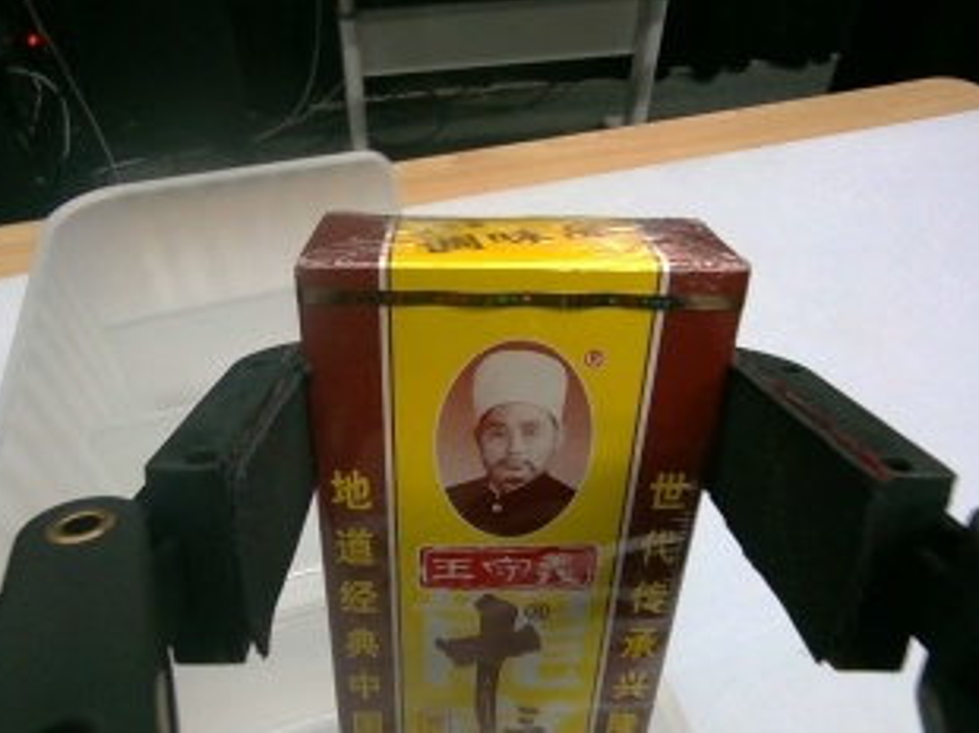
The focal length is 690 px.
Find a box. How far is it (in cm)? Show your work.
Position in the image: (516, 342)
Edge pixels: (320, 472), (699, 472)
Apparent size = 699 - 320 = 379 px
Real size ~ 5.1 cm
Depth = focal length * real size / apparent size = 690 * 5.1 / 379 = 9.3 cm
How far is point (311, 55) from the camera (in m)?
1.647
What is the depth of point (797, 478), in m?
0.077
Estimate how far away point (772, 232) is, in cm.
38.7
